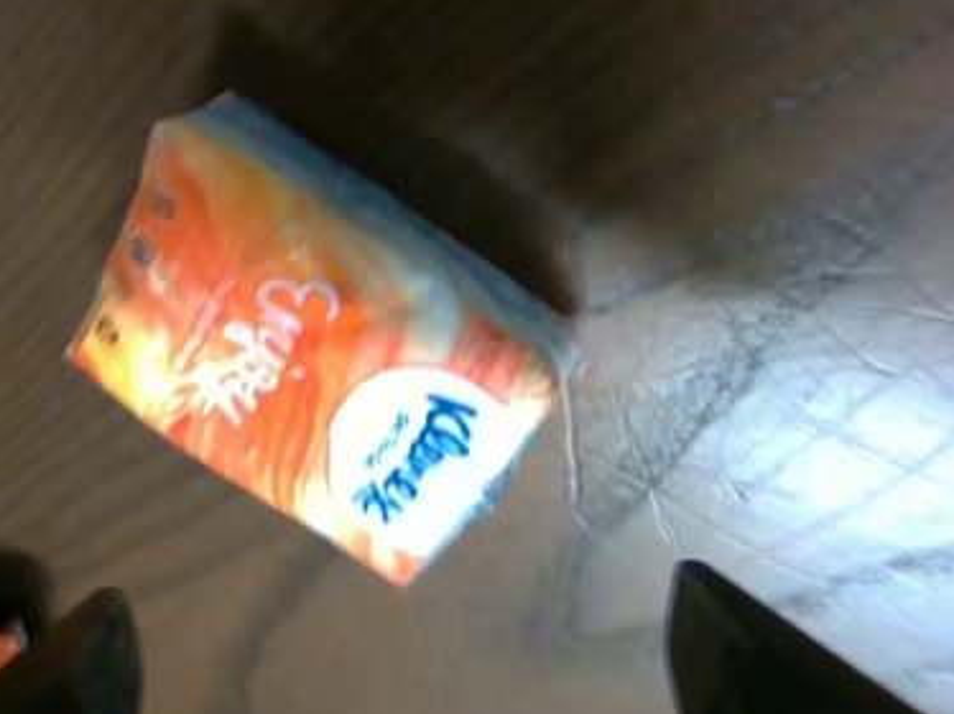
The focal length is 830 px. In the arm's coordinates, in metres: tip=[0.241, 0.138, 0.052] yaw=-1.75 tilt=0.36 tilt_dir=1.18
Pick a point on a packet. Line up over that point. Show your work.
Packet: pixel (304, 335)
Spot straight below the gripper: (462, 497)
Gap right in the image ≈ -0.025 m
Gap up in the image ≈ 0.024 m
Image right, in the arm's axes = (cos(yaw), sin(yaw)) = (cos(-1.75), sin(-1.75)) = (-0.178, -0.984)
Image up, in the arm's axes = (-sin(yaw), cos(yaw)) = (0.984, -0.178)
Move = gap right · image right + gap up · image up = -0.025 · (-0.178, -0.984) + 0.024 · (0.984, -0.178) = (0.028, 0.020) m
New position = tip + move = (0.241, 0.138) + (0.028, 0.020) = (0.269, 0.158) m
Length of the move = √(0.028² + 0.020²) = 0.034 m
Lined up to begin with (within 0.02 m)? 0.034 ≥ 0.02, so no
